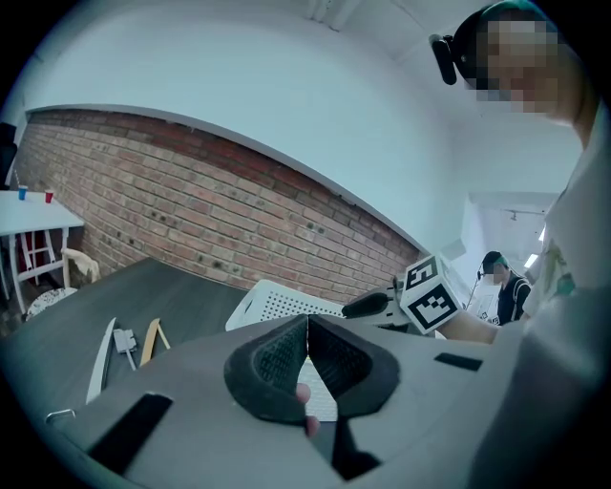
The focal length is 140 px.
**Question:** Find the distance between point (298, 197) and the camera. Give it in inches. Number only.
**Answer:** 29.1

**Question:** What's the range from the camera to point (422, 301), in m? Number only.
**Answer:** 0.143

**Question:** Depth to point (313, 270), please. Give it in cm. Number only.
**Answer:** 83.6

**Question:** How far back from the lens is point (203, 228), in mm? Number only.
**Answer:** 605

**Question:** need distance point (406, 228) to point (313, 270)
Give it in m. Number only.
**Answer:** 0.701

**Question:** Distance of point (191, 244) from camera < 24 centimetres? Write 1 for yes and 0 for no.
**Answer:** 0

